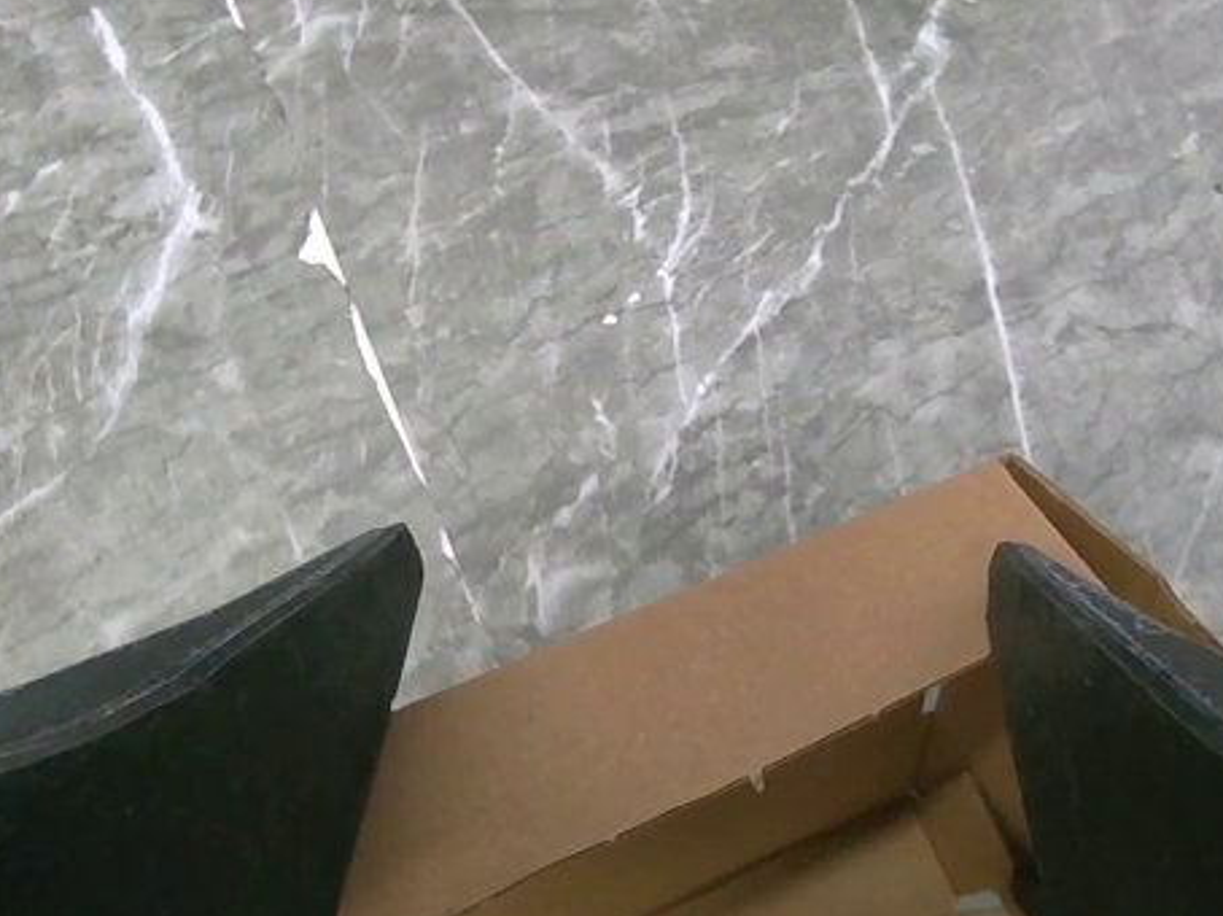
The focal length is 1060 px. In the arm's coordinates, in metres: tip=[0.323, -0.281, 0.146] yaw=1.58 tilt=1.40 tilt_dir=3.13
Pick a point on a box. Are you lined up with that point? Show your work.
Box: at (680, 779)
Going straight down, the gripper lands at: (690, 588)
Gap right in the picture ≈ 0.000 m
Gap up in the picture ≈ -0.029 m
Picture right, in the arm's axes = (cos(yaw), sin(yaw)) = (cos(1.58), sin(1.58)) = (-0.009, 1.000)
Picture up, in the arm's axes = (-sin(yaw), cos(yaw)) = (-1.000, -0.009)
Move = gap right · picture right + gap up · picture up = 0.000 · (-0.009, 1.000) + (-0.029) · (-1.000, -0.009) = (0.029, 0.000) m
Goal = tip + move = (0.323, -0.281) + (0.029, 0.000) = (0.352, -0.281) m
Length of the move = √(0.029² + 0.000²) = 0.029 m
Lined up (within 0.02 m)? 0.029 ≥ 0.02, so no
